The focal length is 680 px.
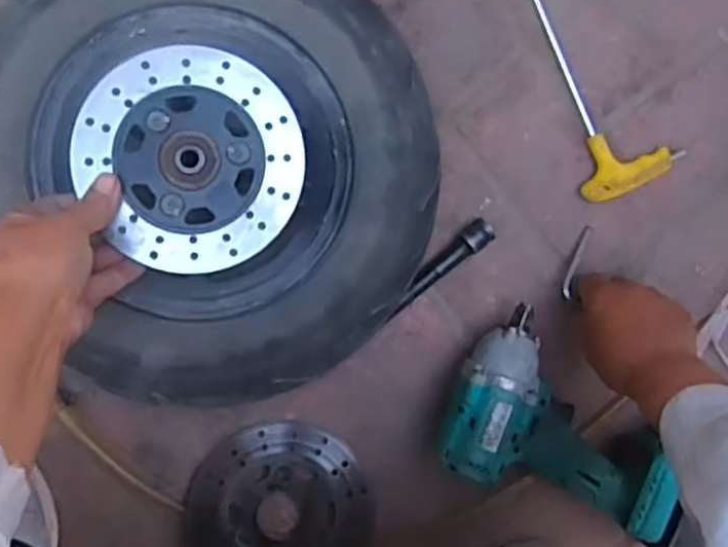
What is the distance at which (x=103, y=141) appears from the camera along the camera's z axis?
1.520 feet

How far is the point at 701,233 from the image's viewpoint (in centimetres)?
59.8

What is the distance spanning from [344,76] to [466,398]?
0.870 ft

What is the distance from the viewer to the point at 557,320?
58.7 cm

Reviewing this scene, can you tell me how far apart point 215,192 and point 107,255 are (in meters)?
0.084

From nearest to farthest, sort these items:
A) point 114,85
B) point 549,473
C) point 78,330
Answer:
point 78,330
point 114,85
point 549,473

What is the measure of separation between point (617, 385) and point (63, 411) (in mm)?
433

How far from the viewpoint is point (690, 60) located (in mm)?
592

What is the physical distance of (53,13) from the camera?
0.467 m

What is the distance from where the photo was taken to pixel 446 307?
1.922 feet

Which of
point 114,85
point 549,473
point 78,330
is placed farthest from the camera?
point 549,473

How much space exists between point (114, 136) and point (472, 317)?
0.317 m

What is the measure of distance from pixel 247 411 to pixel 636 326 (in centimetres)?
31.7

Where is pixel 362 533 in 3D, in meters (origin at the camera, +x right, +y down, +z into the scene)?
(0.000, 0.219, 0.585)

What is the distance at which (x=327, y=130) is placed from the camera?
1.639 ft

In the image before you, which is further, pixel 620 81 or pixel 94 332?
pixel 620 81

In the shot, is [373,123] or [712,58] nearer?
[373,123]

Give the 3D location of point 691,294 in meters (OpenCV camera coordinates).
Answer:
(0.296, 0.019, 0.599)

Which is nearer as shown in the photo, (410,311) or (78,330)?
(78,330)

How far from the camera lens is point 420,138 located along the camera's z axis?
498 millimetres

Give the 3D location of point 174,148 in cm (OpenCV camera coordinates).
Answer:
(-12.9, -8.5, 46.7)

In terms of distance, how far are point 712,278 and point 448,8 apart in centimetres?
33.7

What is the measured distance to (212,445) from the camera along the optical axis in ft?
1.894
